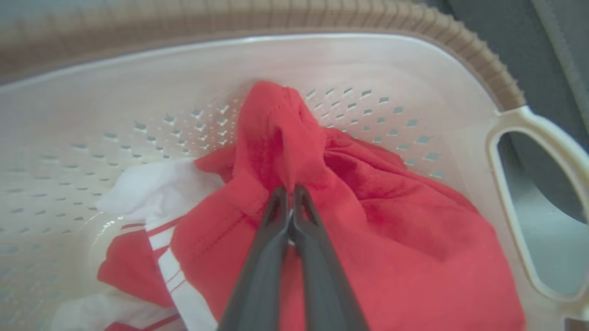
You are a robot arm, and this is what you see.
camera depth of the spot at pixel (x=54, y=42) - 3 in.
d(the spot at pixel (x=350, y=100), the spot at pixel (x=514, y=116)) - 3 in.
the spot at pixel (x=144, y=88) depth - 4 in.
est. distance the spot at pixel (x=470, y=98) to the spot at pixel (x=54, y=42) - 7 in.
true distance the spot at pixel (x=144, y=88) to the spot at pixel (x=292, y=31) - 3 in.
depth at the spot at pixel (x=514, y=116) - 4 in.
